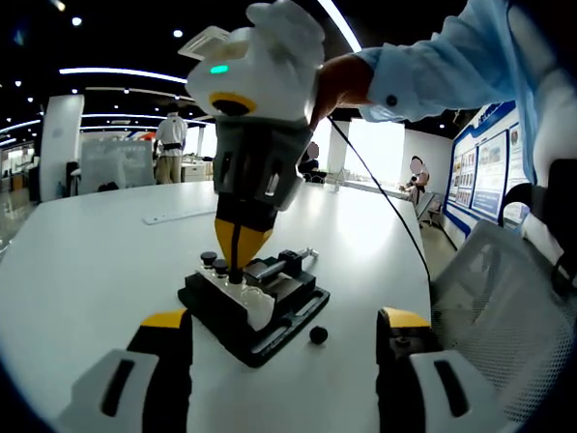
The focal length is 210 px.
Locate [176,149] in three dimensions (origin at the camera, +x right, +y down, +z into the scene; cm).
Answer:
(-164.1, -99.0, 254.7)

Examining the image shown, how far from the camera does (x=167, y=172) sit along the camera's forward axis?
2636 millimetres

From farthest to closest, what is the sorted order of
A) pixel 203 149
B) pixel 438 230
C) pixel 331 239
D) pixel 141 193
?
1. pixel 203 149
2. pixel 438 230
3. pixel 141 193
4. pixel 331 239

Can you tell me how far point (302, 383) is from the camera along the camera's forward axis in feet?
0.43

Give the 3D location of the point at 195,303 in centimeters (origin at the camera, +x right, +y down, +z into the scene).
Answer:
(-10.0, 9.4, 18.9)

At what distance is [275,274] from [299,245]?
7.35 inches

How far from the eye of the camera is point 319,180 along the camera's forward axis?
76.61 inches

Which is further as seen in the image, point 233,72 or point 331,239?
point 331,239

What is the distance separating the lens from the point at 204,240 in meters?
0.39

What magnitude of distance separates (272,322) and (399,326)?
14.4 centimetres

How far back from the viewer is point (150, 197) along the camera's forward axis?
2.179 feet

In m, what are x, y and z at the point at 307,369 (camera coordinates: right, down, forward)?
(0.017, 0.138, 0.145)

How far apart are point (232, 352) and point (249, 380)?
0.111ft

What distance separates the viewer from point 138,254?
27.9 cm

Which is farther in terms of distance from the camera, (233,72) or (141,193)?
(141,193)

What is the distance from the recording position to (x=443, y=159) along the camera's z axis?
3.75m

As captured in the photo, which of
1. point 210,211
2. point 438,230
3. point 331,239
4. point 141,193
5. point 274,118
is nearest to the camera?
point 274,118

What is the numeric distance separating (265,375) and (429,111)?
29.0 centimetres

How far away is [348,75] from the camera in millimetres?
141

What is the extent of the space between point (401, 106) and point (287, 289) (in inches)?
9.02

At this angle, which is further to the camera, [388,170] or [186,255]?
[388,170]

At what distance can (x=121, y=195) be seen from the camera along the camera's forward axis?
648 millimetres

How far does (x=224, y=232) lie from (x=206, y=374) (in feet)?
0.42
